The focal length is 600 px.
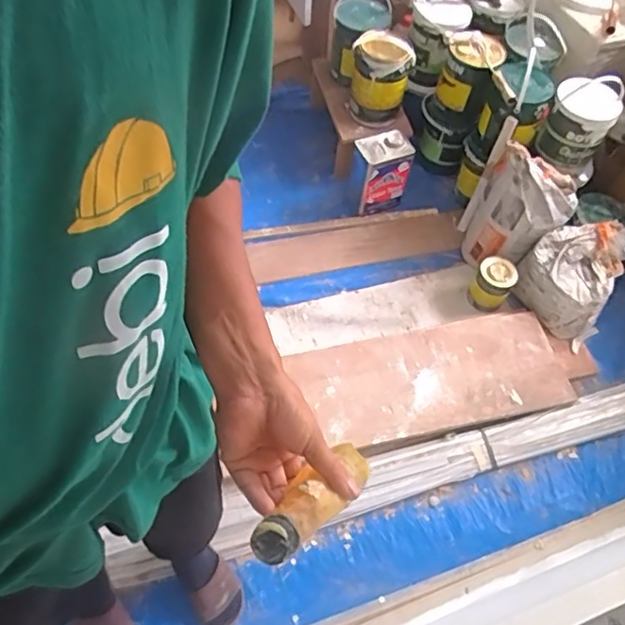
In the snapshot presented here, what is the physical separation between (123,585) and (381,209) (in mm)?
1273

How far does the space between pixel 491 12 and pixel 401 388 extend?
3.933 feet

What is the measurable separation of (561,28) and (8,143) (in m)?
1.851

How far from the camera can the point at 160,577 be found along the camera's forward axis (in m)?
1.380

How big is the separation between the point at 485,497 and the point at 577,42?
1276mm

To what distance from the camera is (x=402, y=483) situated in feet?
4.860

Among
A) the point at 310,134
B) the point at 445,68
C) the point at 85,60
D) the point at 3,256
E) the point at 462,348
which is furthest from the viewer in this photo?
the point at 310,134

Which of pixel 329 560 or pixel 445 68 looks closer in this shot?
pixel 329 560

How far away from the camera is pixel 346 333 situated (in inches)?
65.88

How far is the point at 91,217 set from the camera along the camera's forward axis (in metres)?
0.279

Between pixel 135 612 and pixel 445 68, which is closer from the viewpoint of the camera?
pixel 135 612

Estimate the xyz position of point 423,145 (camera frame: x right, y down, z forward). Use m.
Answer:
(0.372, -0.559, 1.998)

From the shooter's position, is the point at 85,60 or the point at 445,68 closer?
the point at 85,60

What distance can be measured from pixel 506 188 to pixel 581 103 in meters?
0.390

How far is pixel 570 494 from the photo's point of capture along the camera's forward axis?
1469mm

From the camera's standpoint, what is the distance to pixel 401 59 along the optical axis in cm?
172.7

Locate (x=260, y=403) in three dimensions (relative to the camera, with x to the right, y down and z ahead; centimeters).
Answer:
(-4.0, 7.0, 45.8)

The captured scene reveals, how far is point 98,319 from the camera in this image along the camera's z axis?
0.328m

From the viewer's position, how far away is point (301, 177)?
6.522ft

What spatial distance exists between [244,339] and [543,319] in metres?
1.418

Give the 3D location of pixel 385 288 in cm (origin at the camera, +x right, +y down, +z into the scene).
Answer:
(21.3, -7.0, 173.5)

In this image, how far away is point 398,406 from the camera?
5.102ft

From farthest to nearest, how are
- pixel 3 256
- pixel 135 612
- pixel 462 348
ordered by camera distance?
pixel 462 348 > pixel 135 612 > pixel 3 256
